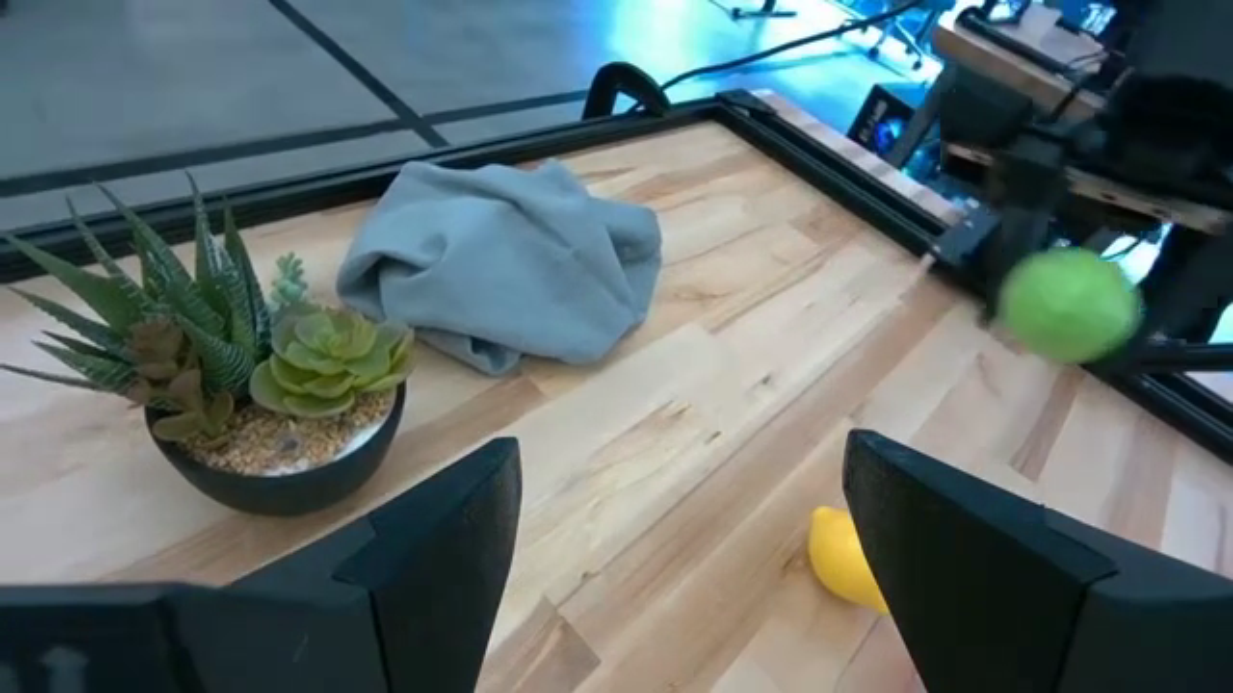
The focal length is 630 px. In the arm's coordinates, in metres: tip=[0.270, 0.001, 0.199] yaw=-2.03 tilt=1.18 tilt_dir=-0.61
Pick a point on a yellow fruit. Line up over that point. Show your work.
Yellow fruit: pixel (837, 557)
Where the gripper would land: below the picture
Gap right in the picture ≈ 0.173 m
Gap up in the picture ≈ 0.101 m
Picture right, in the arm's axes = (cos(yaw), sin(yaw)) = (cos(-2.03), sin(-2.03)) = (-0.443, -0.896)
Picture up, in the arm's axes = (-sin(yaw), cos(yaw)) = (0.896, -0.443)
Move = gap right × picture right + gap up × picture up = 0.173 × (-0.443, -0.896) + 0.101 × (0.896, -0.443) = (0.014, -0.200) m
Target = tip + move = (0.270, 0.001) + (0.014, -0.200) = (0.284, -0.199) m
Length of the move = √(0.014² + (-0.200)²) = 0.200 m
Lined up already (within 0.02 m)? 0.200 ≥ 0.02, so no
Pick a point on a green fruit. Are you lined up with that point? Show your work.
Green fruit: pixel (1068, 299)
Where the gripper would land: below the picture
Gap right in the picture ≈ 0.180 m
Gap up in the picture ≈ 0.128 m
Picture right, in the arm's axes = (cos(yaw), sin(yaw)) = (cos(-2.03), sin(-2.03)) = (-0.443, -0.896)
Picture up, in the arm's axes = (-sin(yaw), cos(yaw)) = (0.896, -0.443)
Move = gap right × picture right + gap up × picture up = 0.180 × (-0.443, -0.896) + 0.128 × (0.896, -0.443) = (0.035, -0.218) m
Target = tip + move = (0.270, 0.001) + (0.035, -0.218) = (0.305, -0.217) m
Length of the move = √(0.035² + (-0.218)²) = 0.221 m
Lined up (within 0.02 m)? 0.221 ≥ 0.02, so no
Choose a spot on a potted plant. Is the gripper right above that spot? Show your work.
Potted plant: pixel (266, 382)
Where the gripper would land: below the picture
Gap right in the picture ≈ -0.118 m
Gap up in the picture ≈ 0.111 m
Picture right, in the arm's axes = (cos(yaw), sin(yaw)) = (cos(-2.03), sin(-2.03)) = (-0.443, -0.896)
Picture up, in the arm's axes = (-sin(yaw), cos(yaw)) = (0.896, -0.443)
Move = gap right × picture right + gap up × picture up = -0.118 × (-0.443, -0.896) + 0.111 × (0.896, -0.443) = (0.152, 0.057) m
Target = tip + move = (0.270, 0.001) + (0.152, 0.057) = (0.422, 0.058) m
Length of the move = √(0.152² + 0.057²) = 0.162 m
Lined up (within 0.02 m)? 0.162 ≥ 0.02, so no
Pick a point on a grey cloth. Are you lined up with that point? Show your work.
Grey cloth: pixel (503, 260)
Where the gripper would land: below the picture
Gap right in the picture ≈ -0.034 m
Gap up in the picture ≈ 0.252 m
Picture right, in the arm's axes = (cos(yaw), sin(yaw)) = (cos(-2.03), sin(-2.03)) = (-0.443, -0.896)
Picture up, in the arm's axes = (-sin(yaw), cos(yaw)) = (0.896, -0.443)
Move = gap right × picture right + gap up × picture up = -0.034 × (-0.443, -0.896) + 0.252 × (0.896, -0.443) = (0.241, -0.081) m
Target = tip + move = (0.270, 0.001) + (0.241, -0.081) = (0.511, -0.080) m
Length of the move = √(0.241² + (-0.081)²) = 0.254 m
Lined up (within 0.02 m)? 0.254 ≥ 0.02, so no
